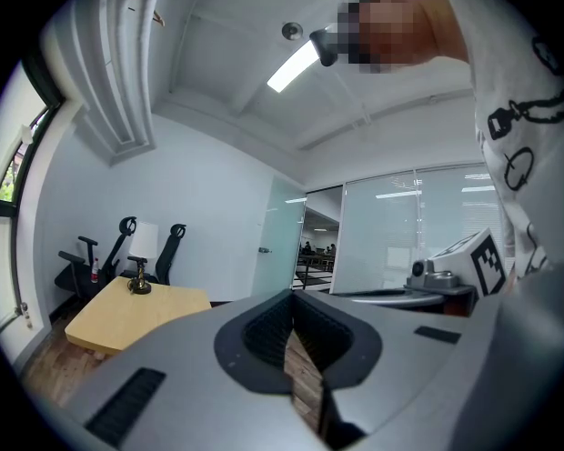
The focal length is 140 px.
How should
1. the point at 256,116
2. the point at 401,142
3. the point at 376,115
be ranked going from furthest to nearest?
the point at 256,116 > the point at 376,115 > the point at 401,142

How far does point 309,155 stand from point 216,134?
2032 mm

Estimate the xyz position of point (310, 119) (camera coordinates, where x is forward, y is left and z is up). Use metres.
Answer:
(2.183, -0.532, 2.028)

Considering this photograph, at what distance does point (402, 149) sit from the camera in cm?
141.5

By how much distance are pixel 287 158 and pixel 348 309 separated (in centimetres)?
299.1

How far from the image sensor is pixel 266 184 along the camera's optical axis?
2324mm

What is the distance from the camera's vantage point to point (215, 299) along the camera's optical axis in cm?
177.8

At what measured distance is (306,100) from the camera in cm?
180.5

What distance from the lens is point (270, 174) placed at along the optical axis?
93.97 inches

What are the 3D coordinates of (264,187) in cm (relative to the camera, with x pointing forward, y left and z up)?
(230.3, 30.8, 65.3)

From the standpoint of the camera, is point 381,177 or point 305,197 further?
point 305,197

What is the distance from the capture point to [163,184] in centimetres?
140.2

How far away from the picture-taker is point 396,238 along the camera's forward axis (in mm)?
1378

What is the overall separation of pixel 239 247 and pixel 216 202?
2.485ft

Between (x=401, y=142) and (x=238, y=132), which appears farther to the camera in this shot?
(x=238, y=132)

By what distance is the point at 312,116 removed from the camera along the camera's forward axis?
2.113 metres

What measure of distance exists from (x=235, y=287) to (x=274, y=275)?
28.21 inches

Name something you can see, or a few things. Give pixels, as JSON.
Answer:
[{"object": "table", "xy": [132, 310]}]
